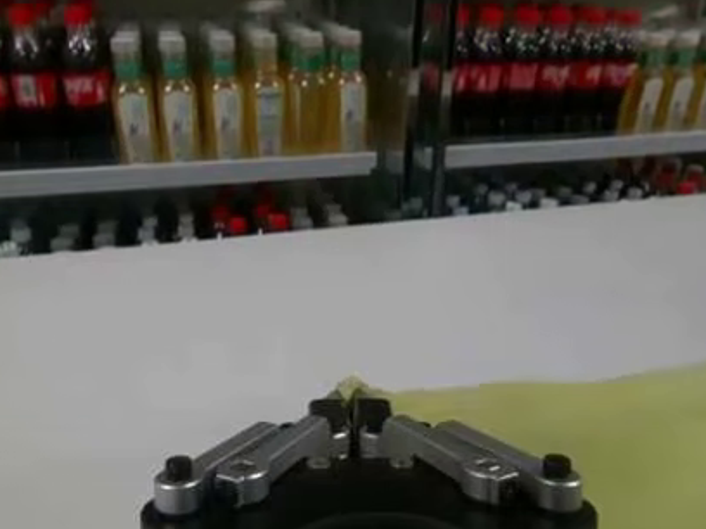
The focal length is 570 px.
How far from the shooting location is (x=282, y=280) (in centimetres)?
39.5

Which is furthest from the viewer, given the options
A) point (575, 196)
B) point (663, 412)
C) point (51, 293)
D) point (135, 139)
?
point (575, 196)

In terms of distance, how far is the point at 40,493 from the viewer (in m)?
0.219

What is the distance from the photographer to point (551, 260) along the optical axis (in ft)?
1.459

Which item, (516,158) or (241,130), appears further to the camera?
(516,158)

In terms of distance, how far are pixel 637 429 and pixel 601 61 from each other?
1.004 metres

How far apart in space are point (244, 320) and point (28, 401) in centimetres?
12.6

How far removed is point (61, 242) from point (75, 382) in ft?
2.551

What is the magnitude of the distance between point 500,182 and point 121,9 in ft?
2.868

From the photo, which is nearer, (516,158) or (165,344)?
(165,344)

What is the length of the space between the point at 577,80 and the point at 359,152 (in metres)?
0.452

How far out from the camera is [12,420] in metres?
0.255

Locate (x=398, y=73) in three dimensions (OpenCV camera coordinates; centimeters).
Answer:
(7.1, -30.1, 90.8)

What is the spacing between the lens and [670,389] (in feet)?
0.985

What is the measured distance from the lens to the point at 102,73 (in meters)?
0.836

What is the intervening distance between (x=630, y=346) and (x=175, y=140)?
0.758m

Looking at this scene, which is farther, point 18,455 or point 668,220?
point 668,220

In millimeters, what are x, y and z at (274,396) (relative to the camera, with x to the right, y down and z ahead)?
(-40, 66, 284)

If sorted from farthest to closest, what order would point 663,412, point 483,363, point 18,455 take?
point 483,363 > point 663,412 > point 18,455

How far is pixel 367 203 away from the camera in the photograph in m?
1.076

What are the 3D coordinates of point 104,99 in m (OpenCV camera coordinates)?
(-0.381, -0.253, 0.848)

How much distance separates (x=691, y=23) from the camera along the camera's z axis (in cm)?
137.7

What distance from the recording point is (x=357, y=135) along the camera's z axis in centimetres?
99.6
